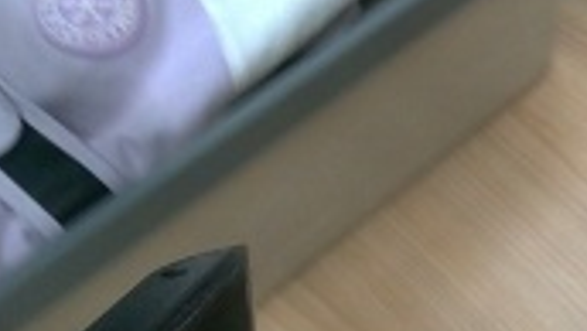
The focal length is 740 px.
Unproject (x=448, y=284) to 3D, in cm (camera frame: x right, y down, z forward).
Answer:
(5.1, 4.0, 24.3)

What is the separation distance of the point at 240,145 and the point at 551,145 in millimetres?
129

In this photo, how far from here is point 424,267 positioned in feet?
0.82

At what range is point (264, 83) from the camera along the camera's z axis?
24.3cm

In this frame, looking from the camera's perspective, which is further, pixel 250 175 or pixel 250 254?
pixel 250 254

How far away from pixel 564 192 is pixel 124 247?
0.15m

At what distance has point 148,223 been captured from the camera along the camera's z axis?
0.619 feet

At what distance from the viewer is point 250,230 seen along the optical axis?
22.2 cm

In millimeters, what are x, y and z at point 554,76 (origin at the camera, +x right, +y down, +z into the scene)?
(101, -36, 281)

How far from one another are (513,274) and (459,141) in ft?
0.19

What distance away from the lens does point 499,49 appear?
245mm

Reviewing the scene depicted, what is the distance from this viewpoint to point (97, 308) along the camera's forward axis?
197 millimetres

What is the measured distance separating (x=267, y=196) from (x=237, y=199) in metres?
0.01

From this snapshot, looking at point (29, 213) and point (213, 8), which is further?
point (213, 8)

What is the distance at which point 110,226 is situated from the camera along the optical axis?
183mm

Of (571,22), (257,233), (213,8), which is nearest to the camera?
(257,233)

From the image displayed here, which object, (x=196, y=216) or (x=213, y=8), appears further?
(x=213, y=8)

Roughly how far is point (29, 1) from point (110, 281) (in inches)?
3.83

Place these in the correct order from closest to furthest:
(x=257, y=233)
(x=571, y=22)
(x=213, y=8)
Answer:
1. (x=257, y=233)
2. (x=213, y=8)
3. (x=571, y=22)

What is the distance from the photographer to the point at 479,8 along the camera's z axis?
0.22 m

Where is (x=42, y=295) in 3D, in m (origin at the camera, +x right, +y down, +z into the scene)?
(-0.056, 0.030, 0.183)

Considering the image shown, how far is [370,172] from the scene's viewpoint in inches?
9.56

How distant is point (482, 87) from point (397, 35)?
65 millimetres
